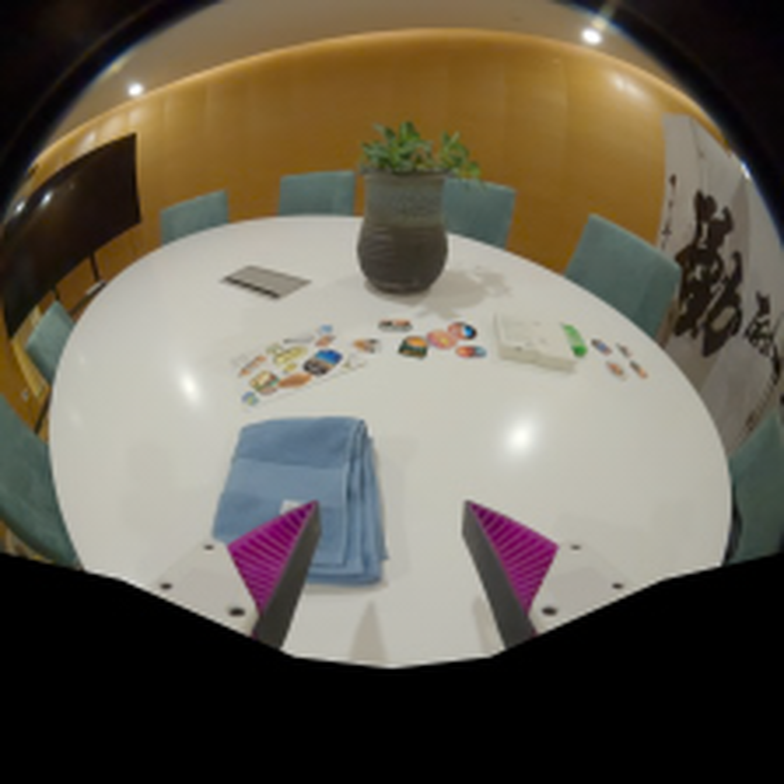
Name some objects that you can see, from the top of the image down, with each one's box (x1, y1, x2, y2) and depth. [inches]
green plant: [360, 122, 480, 178]; 16.4 in
teal chair: [280, 172, 357, 217]; 56.7 in
dark ceramic vase: [357, 172, 448, 294]; 21.8 in
teal chair: [444, 178, 518, 248]; 48.9 in
teal chair: [161, 189, 228, 245]; 54.9 in
teal chair: [564, 214, 679, 336]; 36.1 in
gray notebook: [224, 266, 308, 298]; 28.6 in
white box: [497, 312, 578, 371]; 20.2 in
small round sticker: [448, 322, 476, 340]; 22.6 in
sticker sheet: [231, 326, 364, 410]; 19.5 in
small round sticker: [427, 329, 458, 350]; 21.5 in
blue folded cloth: [214, 416, 385, 584]; 12.0 in

